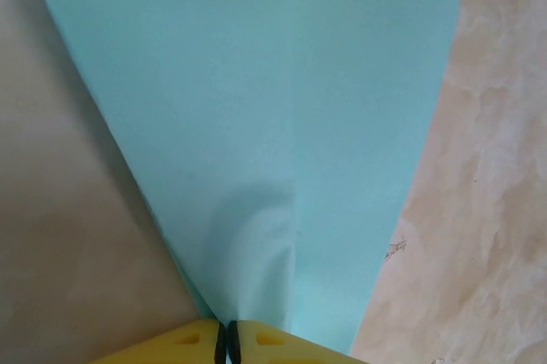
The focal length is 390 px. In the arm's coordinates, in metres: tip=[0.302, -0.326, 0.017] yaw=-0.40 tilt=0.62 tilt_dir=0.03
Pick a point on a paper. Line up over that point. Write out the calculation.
Paper: at (311, 106)
Going straight down, the gripper lands at: (224, 333)
Offset right in the image ~ 0.021 m
Offset up in the image ~ 0.055 m
Image right, in the arm's axes = (cos(yaw), sin(yaw)) = (cos(-0.40), sin(-0.40)) = (0.921, -0.389)
Image up, in the arm's axes = (-sin(yaw), cos(yaw)) = (0.389, 0.921)
Move = offset right * image right + offset up * image up = 0.021 * (0.921, -0.389) + 0.055 * (0.389, 0.921) = (0.041, 0.042) m
New position = tip + move = (0.302, -0.326) + (0.041, 0.042) = (0.343, -0.284) m
Distance to move = sqrt(0.041**2 + 0.042**2) = 0.059 m
Lined up before the move (within 0.02 m)? 0.059 >= 0.02, so no
